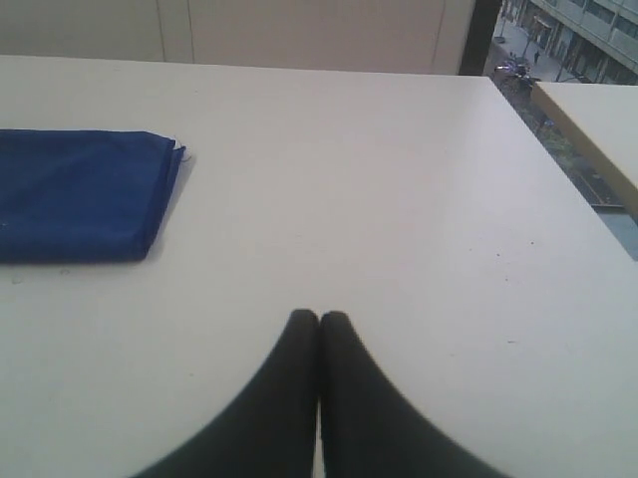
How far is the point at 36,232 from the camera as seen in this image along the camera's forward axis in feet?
1.188

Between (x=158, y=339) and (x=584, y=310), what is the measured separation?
291mm

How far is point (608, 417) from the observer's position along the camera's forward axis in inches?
11.15

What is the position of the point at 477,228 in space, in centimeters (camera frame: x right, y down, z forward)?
(13.5, 0.9, 41.8)

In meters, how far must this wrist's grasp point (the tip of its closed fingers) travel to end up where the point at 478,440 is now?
0.194

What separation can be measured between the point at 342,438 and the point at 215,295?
28.5 centimetres

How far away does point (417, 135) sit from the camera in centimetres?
54.9

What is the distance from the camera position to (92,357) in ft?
0.982

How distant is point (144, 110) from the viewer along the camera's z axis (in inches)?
22.28

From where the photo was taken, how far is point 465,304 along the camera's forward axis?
1.142 ft

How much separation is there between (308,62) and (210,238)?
555 millimetres

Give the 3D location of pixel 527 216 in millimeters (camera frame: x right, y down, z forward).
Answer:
(185, -1, 436)

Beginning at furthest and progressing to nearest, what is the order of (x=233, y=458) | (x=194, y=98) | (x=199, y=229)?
(x=194, y=98)
(x=199, y=229)
(x=233, y=458)

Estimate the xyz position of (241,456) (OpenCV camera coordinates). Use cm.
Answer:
(-1.0, 3.0, 6.2)

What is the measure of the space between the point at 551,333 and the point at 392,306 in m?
0.106

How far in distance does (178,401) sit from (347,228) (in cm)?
19.2

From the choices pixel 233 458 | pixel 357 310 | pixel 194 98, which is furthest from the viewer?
pixel 194 98

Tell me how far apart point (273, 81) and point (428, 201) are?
0.311 m

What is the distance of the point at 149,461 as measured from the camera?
25.2 cm

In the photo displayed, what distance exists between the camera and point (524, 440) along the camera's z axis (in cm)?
27.0

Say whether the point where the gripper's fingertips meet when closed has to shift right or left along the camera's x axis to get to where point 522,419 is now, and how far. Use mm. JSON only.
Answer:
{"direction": "right", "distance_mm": 116}

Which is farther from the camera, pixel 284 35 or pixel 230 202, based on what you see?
pixel 284 35

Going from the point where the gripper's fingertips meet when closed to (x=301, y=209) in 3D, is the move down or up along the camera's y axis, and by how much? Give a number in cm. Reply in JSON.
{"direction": "up", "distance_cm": 3.9}

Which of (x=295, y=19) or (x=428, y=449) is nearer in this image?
(x=428, y=449)

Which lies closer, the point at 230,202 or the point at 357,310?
the point at 357,310

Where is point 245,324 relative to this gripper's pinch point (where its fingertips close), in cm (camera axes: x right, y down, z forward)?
(-4.7, 3.8, 20.4)

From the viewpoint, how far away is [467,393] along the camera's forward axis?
29.1cm
